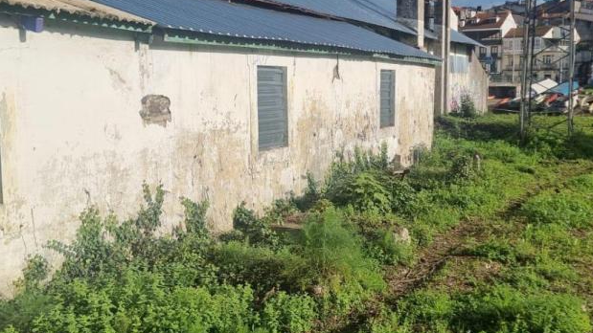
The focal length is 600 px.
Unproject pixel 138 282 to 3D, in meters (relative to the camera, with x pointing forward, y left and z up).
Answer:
(5.81, 1.48, -1.09)

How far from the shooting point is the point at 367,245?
772 cm

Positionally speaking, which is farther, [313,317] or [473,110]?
[473,110]

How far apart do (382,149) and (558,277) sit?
23.9ft

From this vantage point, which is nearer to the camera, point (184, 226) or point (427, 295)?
point (427, 295)

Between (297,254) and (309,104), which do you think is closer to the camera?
(297,254)

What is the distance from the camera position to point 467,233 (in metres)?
8.78

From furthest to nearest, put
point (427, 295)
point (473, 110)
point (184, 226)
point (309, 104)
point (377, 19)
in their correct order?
point (473, 110), point (377, 19), point (309, 104), point (184, 226), point (427, 295)

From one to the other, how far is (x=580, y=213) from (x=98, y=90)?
753 centimetres

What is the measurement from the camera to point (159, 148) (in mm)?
7436

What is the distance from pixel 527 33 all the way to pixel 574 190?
23.3 feet

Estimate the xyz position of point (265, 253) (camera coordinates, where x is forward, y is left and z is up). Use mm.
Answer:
(6763, 333, -961)

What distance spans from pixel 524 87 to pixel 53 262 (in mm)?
14825

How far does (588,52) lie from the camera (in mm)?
56614

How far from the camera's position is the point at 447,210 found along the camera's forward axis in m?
9.77

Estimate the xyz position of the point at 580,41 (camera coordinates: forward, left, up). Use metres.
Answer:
(57.51, -28.08, 12.37)

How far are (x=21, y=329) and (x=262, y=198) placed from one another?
480 centimetres

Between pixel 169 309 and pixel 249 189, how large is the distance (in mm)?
4067

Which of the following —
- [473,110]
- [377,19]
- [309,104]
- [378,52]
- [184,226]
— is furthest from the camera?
[473,110]

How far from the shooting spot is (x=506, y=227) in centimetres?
894

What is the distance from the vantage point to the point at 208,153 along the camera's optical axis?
8229mm

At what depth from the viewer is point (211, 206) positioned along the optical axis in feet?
27.3

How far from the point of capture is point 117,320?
16.3 feet
